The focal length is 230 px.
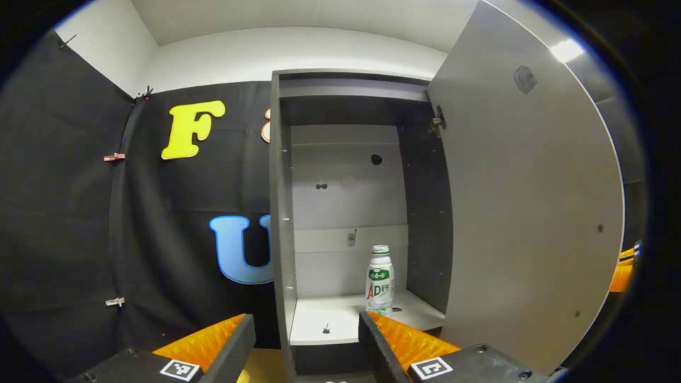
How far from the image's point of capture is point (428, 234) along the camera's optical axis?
55.9 cm

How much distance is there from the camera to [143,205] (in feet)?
2.154

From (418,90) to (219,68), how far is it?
1.030m

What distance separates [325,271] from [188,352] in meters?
0.609

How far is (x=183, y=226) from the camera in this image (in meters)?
0.717

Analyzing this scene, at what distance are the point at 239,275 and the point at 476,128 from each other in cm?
88.7

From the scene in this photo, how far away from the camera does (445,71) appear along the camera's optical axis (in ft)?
1.281

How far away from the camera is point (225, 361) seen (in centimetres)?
6.6

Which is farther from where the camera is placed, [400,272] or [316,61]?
[316,61]

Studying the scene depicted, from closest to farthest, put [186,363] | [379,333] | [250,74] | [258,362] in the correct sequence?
[186,363], [379,333], [258,362], [250,74]

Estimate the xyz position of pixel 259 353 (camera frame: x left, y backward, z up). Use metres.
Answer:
(0.297, -0.647, -0.745)

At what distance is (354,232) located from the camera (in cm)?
67.5

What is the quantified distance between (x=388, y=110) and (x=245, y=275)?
31.40 inches

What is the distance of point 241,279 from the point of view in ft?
2.415

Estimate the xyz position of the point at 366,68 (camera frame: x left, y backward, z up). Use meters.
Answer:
(-0.172, -1.083, 0.775)

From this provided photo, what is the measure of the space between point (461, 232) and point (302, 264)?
0.455 metres

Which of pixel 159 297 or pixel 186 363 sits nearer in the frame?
pixel 186 363

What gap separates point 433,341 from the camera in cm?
8.8

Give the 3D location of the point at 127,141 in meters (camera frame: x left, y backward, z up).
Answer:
(0.946, -0.665, 0.296)

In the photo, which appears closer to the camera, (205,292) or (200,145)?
(205,292)

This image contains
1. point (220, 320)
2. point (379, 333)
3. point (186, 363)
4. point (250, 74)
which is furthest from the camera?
point (250, 74)

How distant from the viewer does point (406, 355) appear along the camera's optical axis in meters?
0.078

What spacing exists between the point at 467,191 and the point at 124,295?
126.8cm
